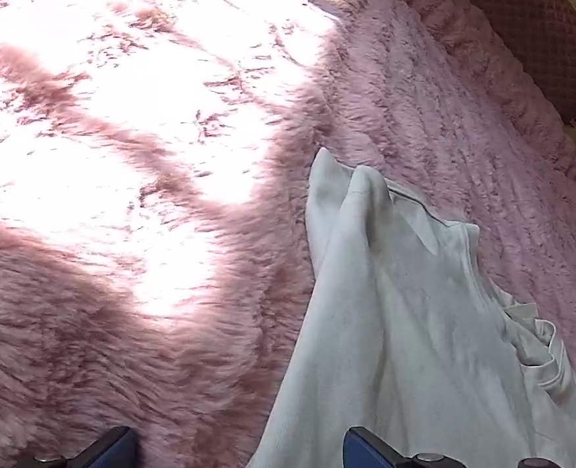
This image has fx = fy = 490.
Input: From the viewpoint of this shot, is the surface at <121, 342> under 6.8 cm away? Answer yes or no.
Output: no
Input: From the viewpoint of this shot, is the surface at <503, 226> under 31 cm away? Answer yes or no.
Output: no
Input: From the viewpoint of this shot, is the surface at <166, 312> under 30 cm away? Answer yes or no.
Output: yes
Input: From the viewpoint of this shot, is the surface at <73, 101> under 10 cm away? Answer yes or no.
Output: no
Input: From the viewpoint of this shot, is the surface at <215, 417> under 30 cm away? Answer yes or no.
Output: yes
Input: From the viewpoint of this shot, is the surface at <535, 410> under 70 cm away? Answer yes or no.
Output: yes
